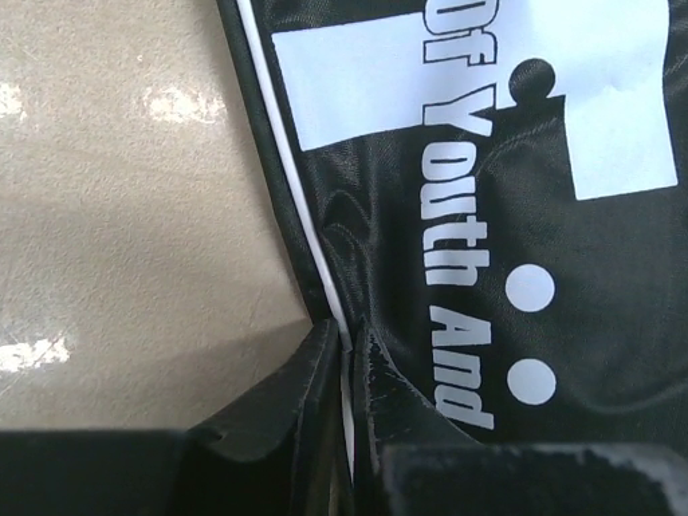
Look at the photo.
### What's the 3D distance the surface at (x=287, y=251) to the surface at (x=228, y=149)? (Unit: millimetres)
31

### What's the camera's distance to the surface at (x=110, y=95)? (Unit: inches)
5.0

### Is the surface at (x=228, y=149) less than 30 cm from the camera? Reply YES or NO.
YES

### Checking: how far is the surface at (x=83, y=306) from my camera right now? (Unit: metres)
0.131

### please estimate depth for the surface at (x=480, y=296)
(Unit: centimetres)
14.5

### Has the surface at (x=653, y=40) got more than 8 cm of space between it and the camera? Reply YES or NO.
YES

